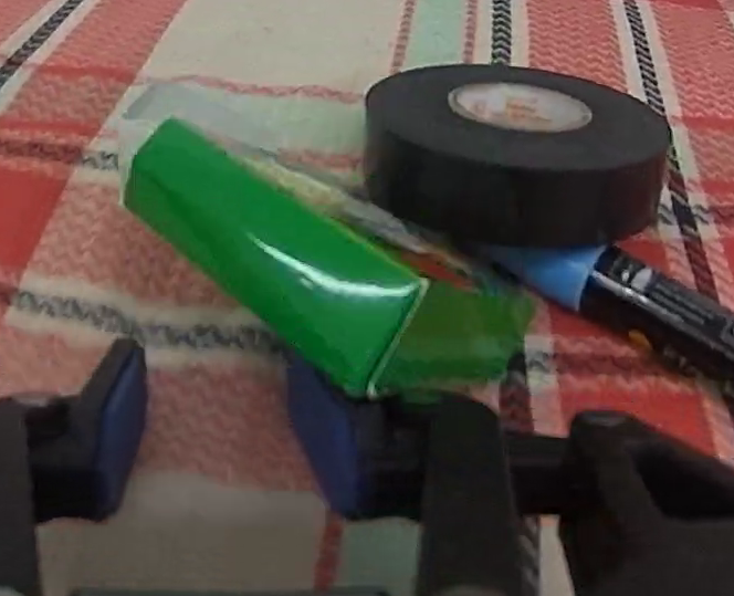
depth of pixel 711,278
Give it in cm. Digits only. Answer: 19.0
checking depth order, the tape roll at 517,170 or pixel 138,557 nearer the camera? Answer: pixel 138,557
Is the gap between the camera and pixel 14,315 smaller than 36 cm? Answer: yep
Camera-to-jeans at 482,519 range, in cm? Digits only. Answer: can't see any jeans
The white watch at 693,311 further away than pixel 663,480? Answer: not visible
